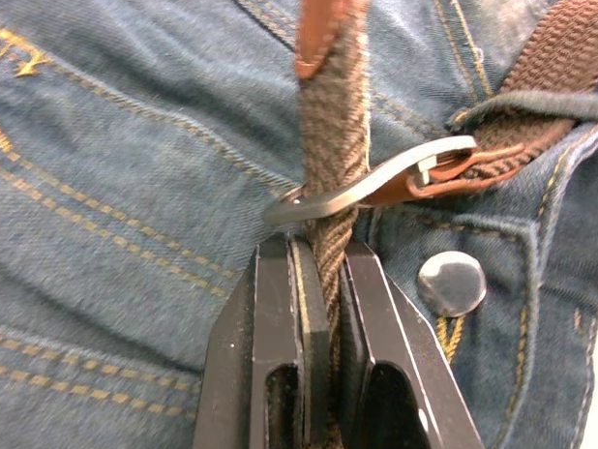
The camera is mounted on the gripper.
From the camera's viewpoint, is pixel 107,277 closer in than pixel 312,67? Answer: No
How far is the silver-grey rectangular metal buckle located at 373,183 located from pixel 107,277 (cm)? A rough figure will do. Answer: 7
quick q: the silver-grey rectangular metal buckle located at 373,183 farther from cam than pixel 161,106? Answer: No
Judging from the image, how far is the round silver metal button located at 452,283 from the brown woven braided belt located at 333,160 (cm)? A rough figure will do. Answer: 5
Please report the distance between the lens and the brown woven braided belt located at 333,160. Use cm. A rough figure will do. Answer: 7
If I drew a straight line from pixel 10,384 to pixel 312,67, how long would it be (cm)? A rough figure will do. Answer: 9
